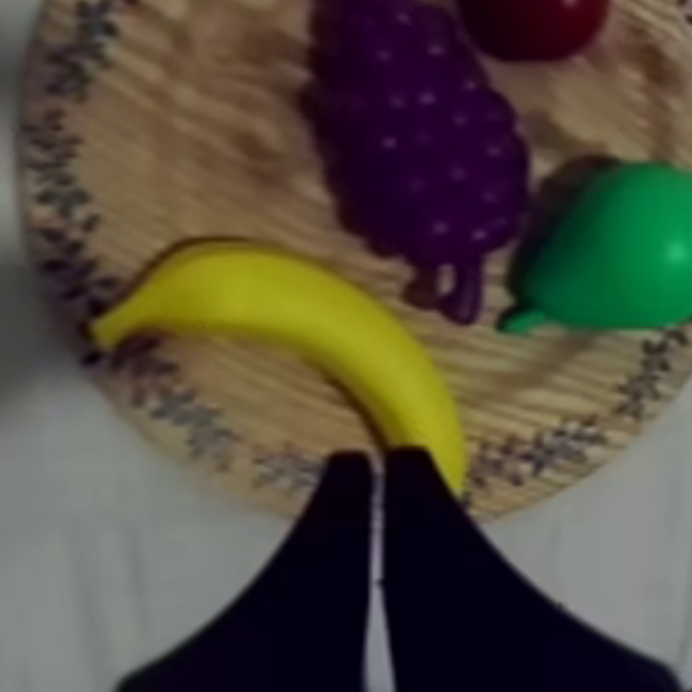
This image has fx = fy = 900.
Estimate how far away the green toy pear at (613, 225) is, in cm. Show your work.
Actual size ~ 6.7 cm
Edge pixels: (612, 163), (615, 329)
Size in pixels = sqrt((615 - 612)**2 + (329 - 163)**2) = 166 px
Depth = focal length * actual size / size in pixels = 900 * 6.7 / 166 = 36.3 cm
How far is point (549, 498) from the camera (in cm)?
39.8
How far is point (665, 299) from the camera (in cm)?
33.4
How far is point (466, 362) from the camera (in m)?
0.378
